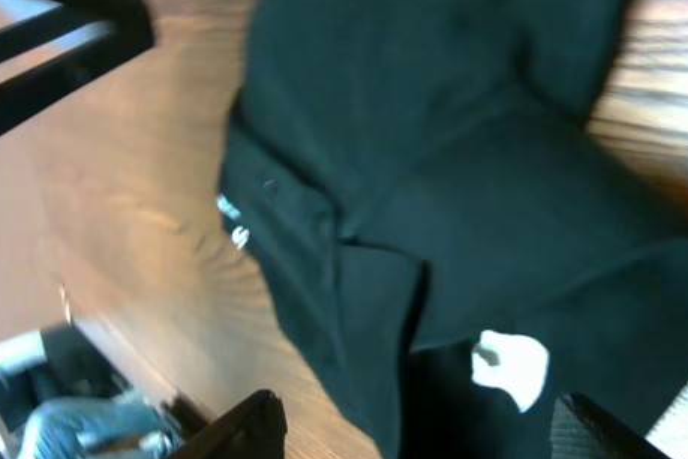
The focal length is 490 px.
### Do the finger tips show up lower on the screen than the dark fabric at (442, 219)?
yes

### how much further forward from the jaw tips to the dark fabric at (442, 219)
0.084 m

